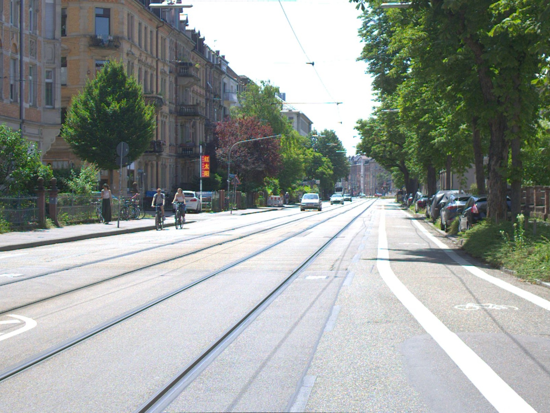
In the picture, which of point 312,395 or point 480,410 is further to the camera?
point 312,395

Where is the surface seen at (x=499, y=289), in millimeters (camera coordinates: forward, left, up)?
(17480, -3320, -1213)

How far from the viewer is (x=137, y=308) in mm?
14818

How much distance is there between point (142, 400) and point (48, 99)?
186 ft

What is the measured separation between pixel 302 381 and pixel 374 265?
1365 centimetres

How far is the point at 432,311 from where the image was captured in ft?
47.2

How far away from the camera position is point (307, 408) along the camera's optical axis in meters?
8.12

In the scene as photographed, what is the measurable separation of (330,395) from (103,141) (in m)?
60.8

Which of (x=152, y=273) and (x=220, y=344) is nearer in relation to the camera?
(x=220, y=344)

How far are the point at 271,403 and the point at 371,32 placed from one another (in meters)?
67.0

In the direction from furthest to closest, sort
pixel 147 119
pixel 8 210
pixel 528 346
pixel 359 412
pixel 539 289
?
pixel 147 119, pixel 8 210, pixel 539 289, pixel 528 346, pixel 359 412

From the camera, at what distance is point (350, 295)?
16.5m

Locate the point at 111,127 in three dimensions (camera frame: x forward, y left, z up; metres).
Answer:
(68.37, 9.54, 4.58)

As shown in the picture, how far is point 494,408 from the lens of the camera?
26.2 feet

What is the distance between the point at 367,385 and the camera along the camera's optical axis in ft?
29.6

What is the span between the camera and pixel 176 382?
30.4 feet

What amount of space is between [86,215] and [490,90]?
69.3 ft

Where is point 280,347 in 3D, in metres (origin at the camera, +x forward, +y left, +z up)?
(11.12, -0.05, -1.32)

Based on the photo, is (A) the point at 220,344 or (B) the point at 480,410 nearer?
(B) the point at 480,410

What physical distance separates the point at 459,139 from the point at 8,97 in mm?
21894

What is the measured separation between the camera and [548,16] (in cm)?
2206

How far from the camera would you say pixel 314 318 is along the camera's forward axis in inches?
537

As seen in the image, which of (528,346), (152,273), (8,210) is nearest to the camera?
(528,346)
